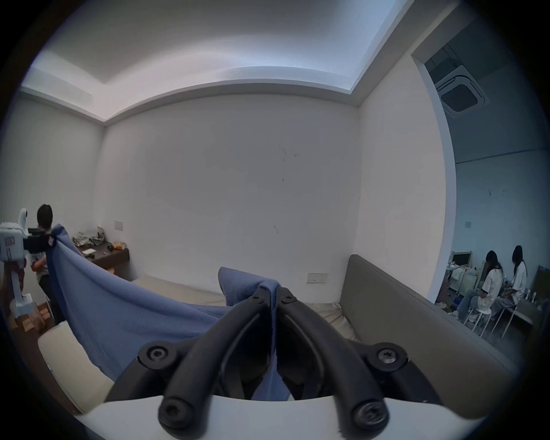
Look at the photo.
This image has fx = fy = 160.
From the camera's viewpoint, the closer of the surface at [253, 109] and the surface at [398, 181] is the surface at [398, 181].
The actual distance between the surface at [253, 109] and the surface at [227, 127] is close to 0.28m.
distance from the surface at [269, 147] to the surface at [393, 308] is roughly 1.37m
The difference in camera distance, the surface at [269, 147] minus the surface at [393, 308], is 0.64m.
